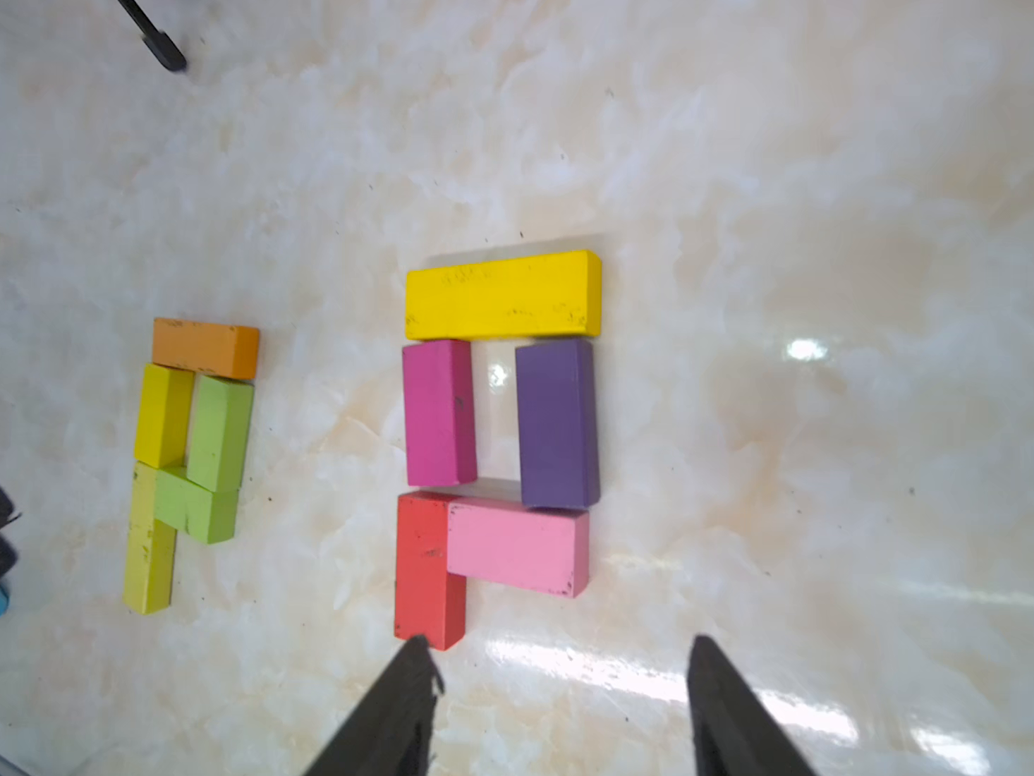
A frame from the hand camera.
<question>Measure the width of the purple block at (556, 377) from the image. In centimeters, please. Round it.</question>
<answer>It measures about 3 cm.</answer>
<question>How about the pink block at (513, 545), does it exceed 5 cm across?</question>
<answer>No.</answer>
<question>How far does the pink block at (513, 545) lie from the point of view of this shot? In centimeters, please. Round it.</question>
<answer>Roughly 19 cm.</answer>
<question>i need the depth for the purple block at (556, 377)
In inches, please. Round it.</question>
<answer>Estimated at 7 in.</answer>
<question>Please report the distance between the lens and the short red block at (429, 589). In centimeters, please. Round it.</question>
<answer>The camera is 21 cm from the short red block at (429, 589).</answer>
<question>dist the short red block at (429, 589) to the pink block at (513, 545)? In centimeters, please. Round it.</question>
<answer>approx 5 cm</answer>
